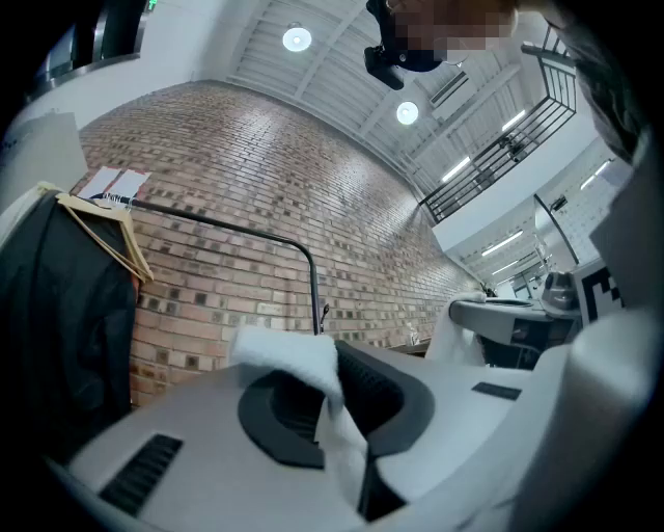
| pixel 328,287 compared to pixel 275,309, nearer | pixel 275,309 |
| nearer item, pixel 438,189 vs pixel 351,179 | pixel 351,179 |
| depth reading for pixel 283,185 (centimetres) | 107.9 |
